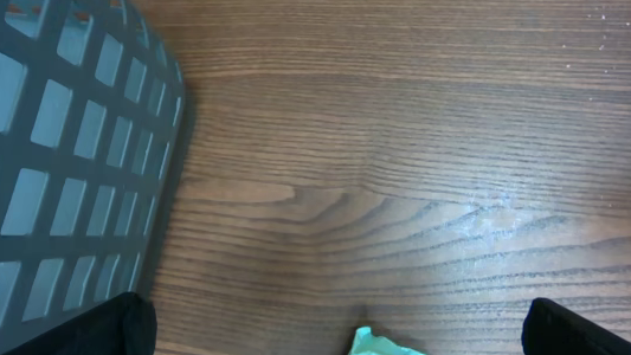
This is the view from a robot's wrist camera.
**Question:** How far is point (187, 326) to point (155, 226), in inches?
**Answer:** 3.0 inches.

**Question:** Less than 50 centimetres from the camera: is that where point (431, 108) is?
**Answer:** Yes.

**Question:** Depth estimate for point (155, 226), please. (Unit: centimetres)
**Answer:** 27.2 centimetres.

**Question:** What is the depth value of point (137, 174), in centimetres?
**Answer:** 22.9 centimetres.

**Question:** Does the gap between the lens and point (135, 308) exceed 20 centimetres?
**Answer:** No.

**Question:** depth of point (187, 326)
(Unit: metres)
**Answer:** 0.280 metres.

